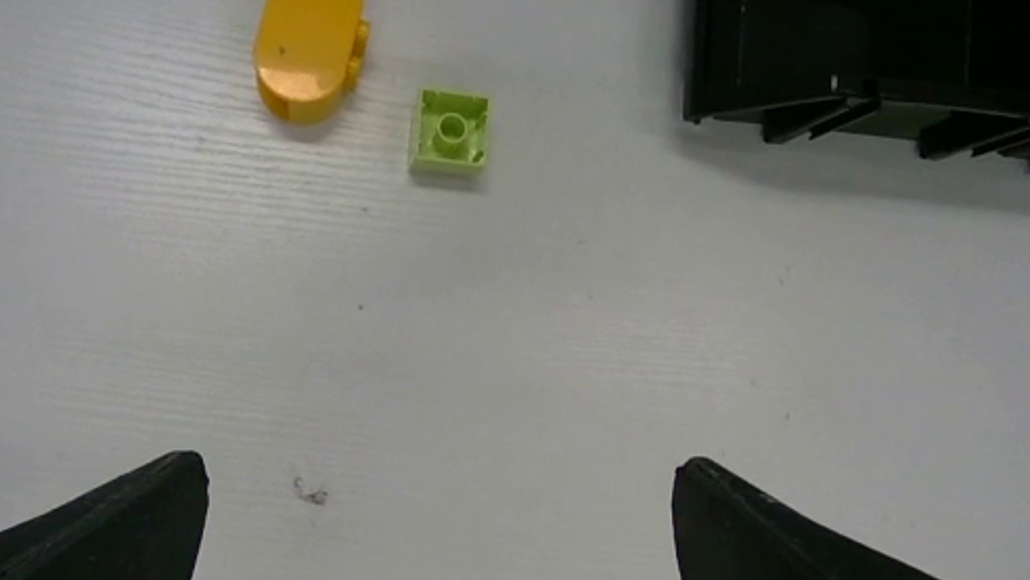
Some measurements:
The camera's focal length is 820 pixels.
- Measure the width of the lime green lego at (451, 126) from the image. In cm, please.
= 3.2
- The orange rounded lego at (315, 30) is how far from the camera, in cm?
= 33.0
